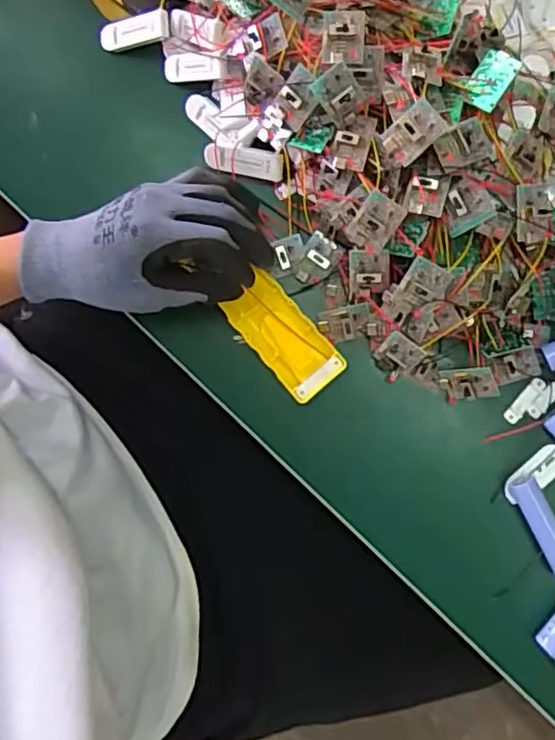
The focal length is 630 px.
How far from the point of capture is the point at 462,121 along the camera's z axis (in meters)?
0.364

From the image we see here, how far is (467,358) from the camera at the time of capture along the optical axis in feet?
1.406

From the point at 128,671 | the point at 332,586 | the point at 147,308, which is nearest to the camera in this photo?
the point at 147,308

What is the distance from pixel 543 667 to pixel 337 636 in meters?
0.235

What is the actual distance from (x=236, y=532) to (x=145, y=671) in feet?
0.588

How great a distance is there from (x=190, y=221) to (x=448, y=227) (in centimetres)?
16.5

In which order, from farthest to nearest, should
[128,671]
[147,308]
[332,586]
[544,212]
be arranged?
[332,586] > [128,671] > [147,308] > [544,212]

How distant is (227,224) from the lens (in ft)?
1.290

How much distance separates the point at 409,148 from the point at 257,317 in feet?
0.503

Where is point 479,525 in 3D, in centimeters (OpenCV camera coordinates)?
(13.9, 10.1, 44.4)

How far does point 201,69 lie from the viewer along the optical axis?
1.416 feet

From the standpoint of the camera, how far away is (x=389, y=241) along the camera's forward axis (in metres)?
0.397

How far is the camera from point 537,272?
0.413m

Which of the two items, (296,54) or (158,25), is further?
(158,25)

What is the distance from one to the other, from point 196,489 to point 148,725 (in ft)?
0.689

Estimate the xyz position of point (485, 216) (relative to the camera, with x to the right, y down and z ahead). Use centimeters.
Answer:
(13.1, -9.8, 37.8)

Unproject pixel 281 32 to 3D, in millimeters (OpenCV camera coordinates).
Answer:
(2, -219, 378)

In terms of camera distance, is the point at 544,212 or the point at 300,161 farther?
the point at 300,161

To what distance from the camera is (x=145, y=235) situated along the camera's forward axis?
1.243 ft

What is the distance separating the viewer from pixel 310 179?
0.437 m

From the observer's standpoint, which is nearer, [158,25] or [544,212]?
[544,212]

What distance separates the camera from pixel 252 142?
0.431 meters

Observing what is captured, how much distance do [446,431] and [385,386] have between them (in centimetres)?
5.2
